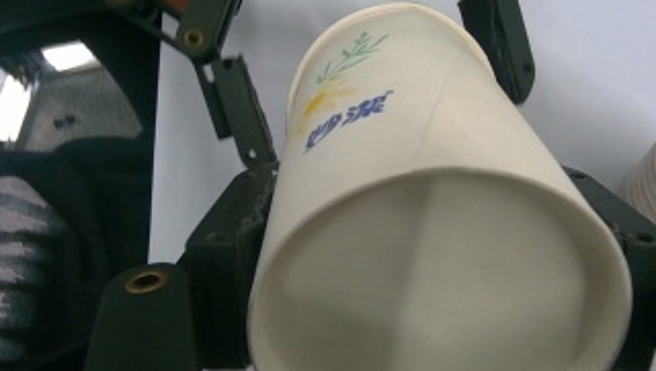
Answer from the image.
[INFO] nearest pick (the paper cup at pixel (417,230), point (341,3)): The paper cup at pixel (417,230)
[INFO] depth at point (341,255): 0.07 m
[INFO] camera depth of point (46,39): 0.44 m
